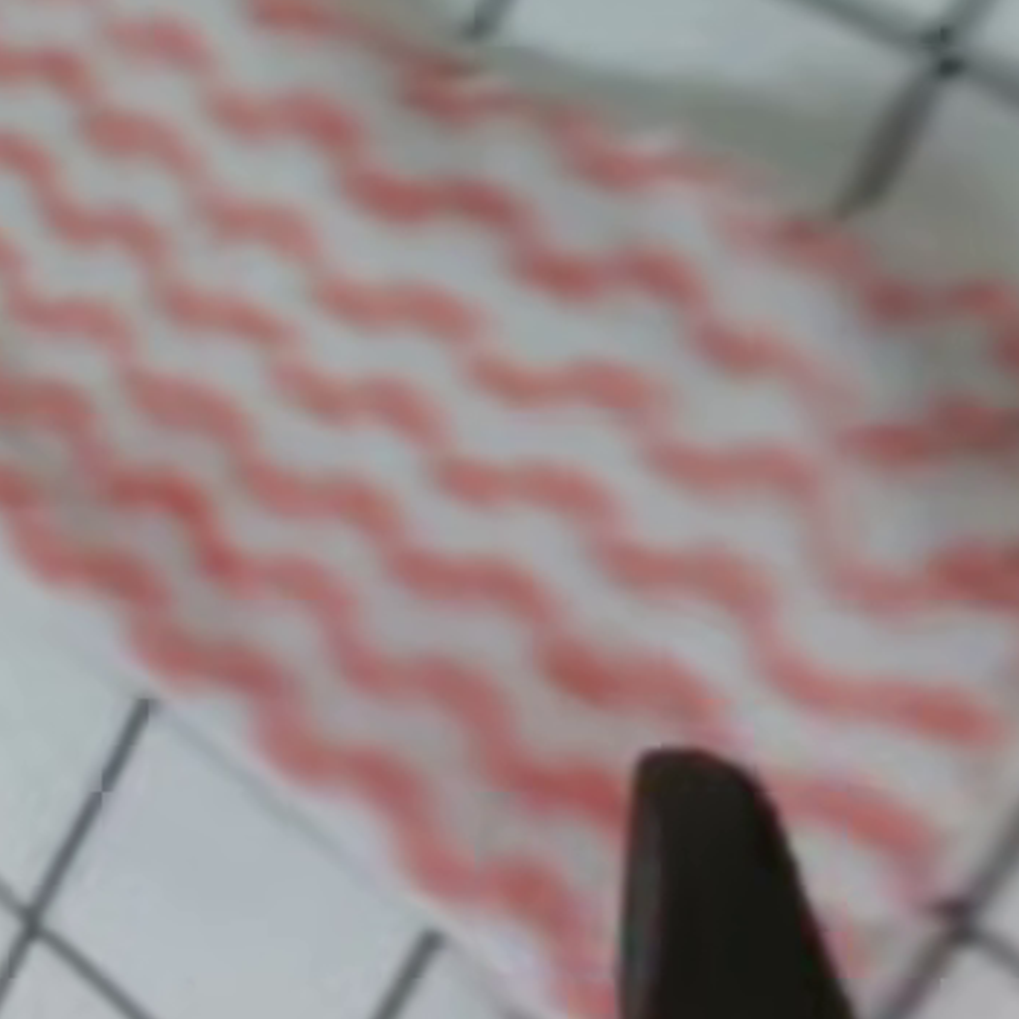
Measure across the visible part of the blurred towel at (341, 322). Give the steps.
Physical size ≈ 8.8 cm
Edge pixels: (157, 680), (470, 74)
Apparent size = sqrt((470 - 157)^2 + (680 - 74)^2) = 682 px
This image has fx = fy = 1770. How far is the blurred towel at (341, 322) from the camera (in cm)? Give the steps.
Distance from the camera = focal length * physical size / apparent size = 1770 * 8.8 / 682 = 22.8 cm
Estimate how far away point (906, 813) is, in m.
0.191
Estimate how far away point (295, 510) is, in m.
0.224
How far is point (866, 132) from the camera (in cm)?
19.3
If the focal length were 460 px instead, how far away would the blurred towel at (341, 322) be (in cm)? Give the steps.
Distance from the camera = focal length * physical size / apparent size = 460 * 8.8 / 682 = 5.9 cm
